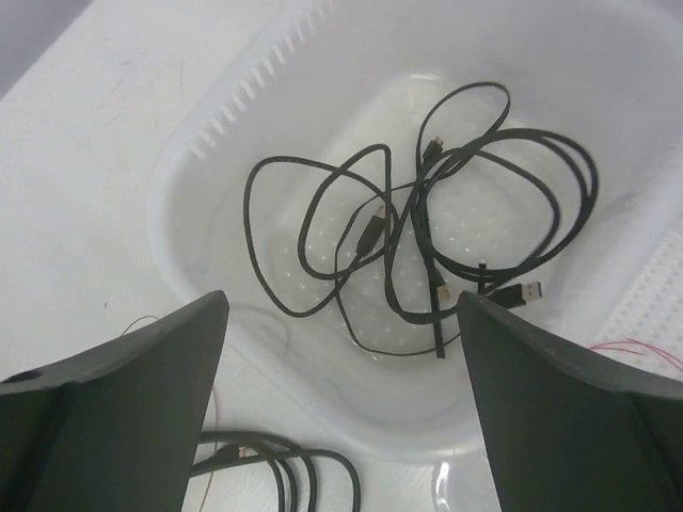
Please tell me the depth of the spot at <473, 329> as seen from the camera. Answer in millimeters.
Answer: 135 mm
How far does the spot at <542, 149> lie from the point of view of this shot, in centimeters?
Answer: 39.6 cm
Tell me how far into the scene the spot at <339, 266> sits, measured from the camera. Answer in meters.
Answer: 0.403 m
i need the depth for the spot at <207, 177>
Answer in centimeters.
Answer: 31.5 cm
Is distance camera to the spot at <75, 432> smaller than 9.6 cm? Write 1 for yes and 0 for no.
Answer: 1
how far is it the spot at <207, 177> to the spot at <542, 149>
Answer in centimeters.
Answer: 30.8 cm
